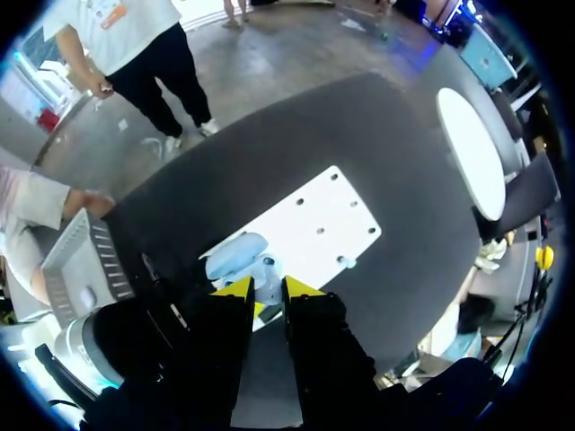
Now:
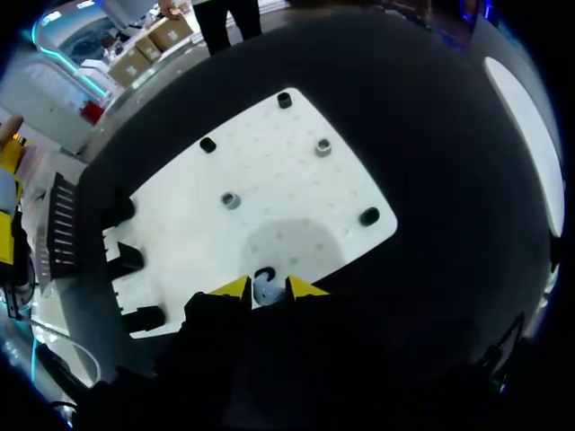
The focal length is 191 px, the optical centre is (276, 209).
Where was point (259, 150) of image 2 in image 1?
[327, 205]
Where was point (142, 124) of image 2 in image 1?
[209, 169]
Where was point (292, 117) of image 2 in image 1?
[338, 187]
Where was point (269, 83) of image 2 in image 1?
[318, 158]
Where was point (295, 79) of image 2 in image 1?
[332, 157]
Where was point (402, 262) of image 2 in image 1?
[383, 246]
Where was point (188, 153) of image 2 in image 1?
[282, 204]
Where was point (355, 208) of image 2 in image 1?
[366, 228]
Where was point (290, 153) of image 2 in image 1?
[341, 207]
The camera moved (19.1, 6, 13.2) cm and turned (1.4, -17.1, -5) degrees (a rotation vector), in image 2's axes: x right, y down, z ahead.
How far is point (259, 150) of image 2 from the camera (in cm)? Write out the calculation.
Match in image 1: (327, 205)
Lens distortion: small
Without the rotation = (327, 205) rotated by (-1.4, 17.1, 5) degrees = (395, 217)
Shift in x = 395 − 259 = 136 px
Pixels from centre = 395 − 276 = 119 px
Depth = (focal length × move right − pixels from centre × move ahead) ÷ shift = (191 × 19.1 − 119 × 13.2) ÷ 136 = (3648.1 − 1570.8) ÷ 136 = 2077.3 ÷ 136 = 15.3 cm
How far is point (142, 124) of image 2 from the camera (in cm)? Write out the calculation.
Match in image 1: (209, 169)
Lens distortion: too large to triangulate
Estimated depth ≈ 21.7 cm
